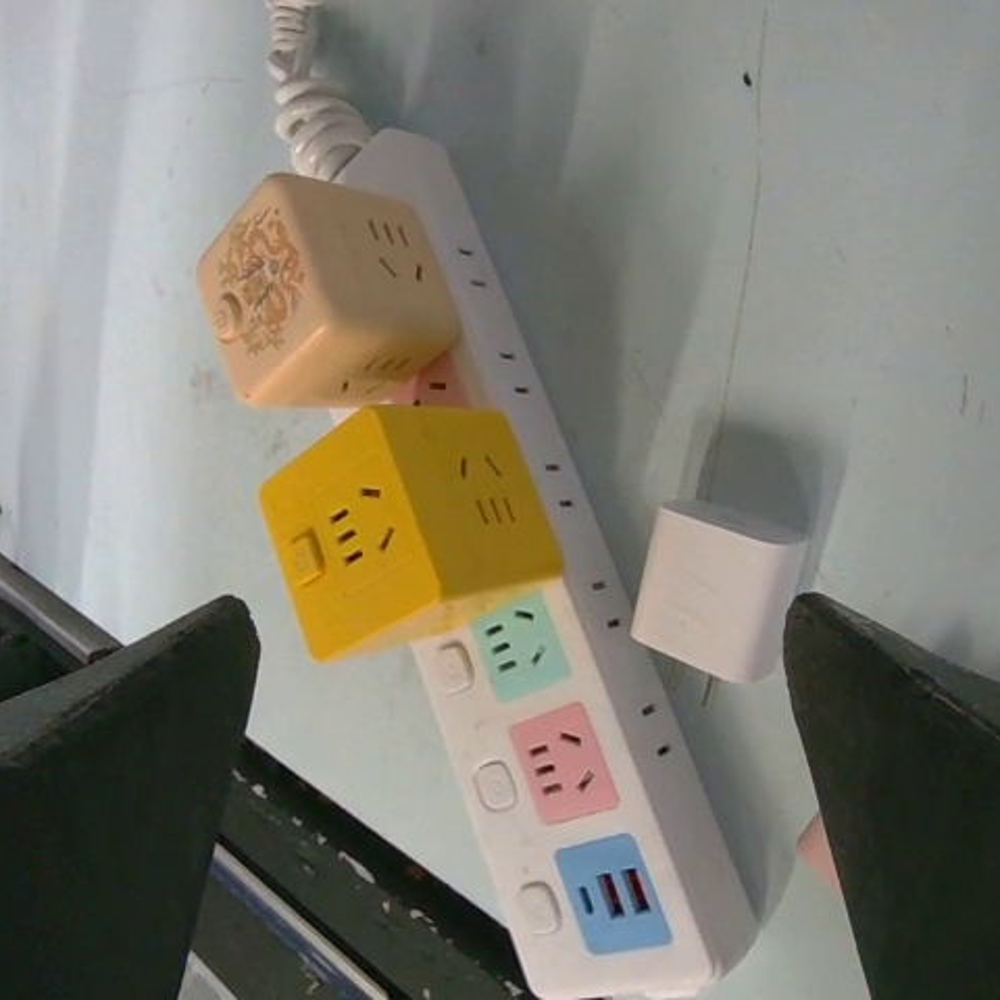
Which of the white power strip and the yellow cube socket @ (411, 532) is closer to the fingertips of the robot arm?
the yellow cube socket
